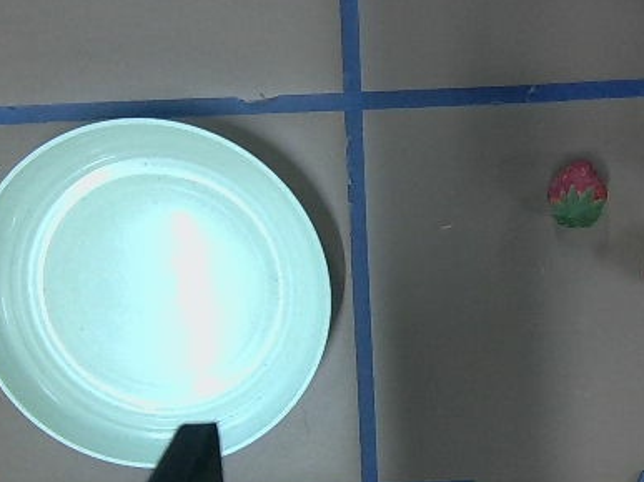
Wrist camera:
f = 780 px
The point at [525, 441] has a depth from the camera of 46.4 centimeters.
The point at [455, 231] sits 44.2 centimeters from the camera.
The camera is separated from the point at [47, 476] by 49.0 centimeters.
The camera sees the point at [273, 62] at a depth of 43.1 centimeters.
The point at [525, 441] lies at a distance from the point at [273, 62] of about 26.8 centimeters.
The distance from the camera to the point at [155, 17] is 43.1 centimeters.
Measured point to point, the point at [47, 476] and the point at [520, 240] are 31.9 centimeters apart.
